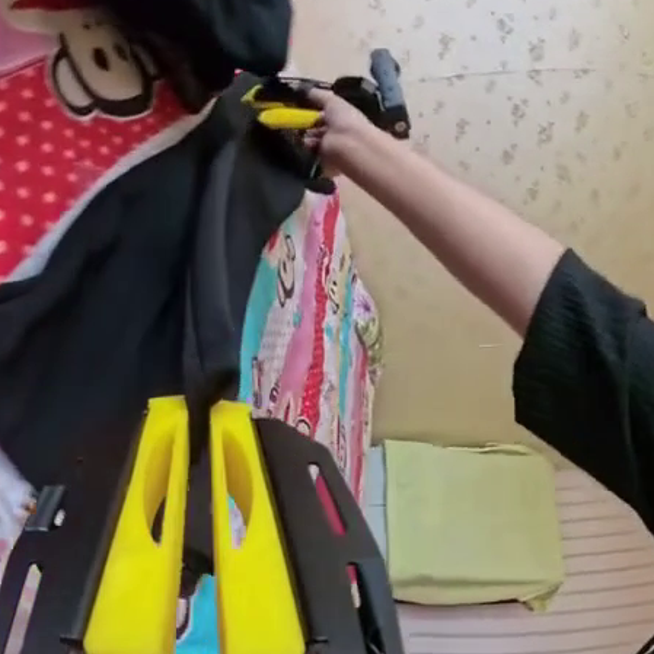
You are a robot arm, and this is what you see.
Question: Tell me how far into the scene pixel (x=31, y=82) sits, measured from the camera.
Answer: Looks like 206 mm.

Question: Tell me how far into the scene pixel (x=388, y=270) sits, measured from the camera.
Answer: Looks like 1724 mm.

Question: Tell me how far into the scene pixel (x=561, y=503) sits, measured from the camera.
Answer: Looks like 2361 mm.

